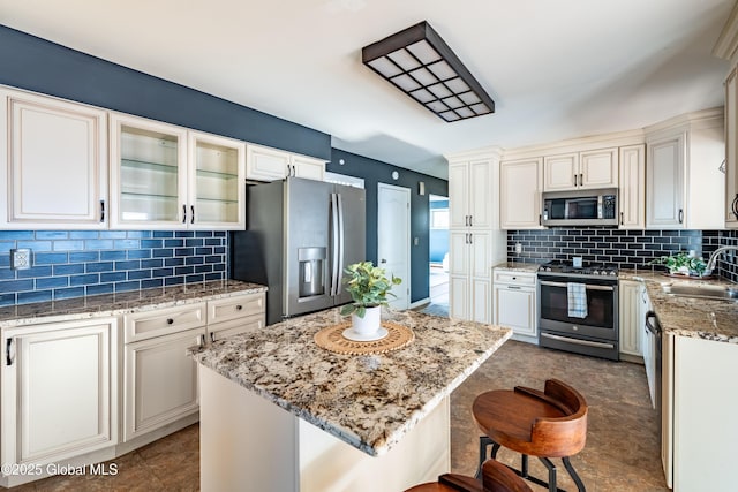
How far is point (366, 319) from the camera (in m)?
1.41
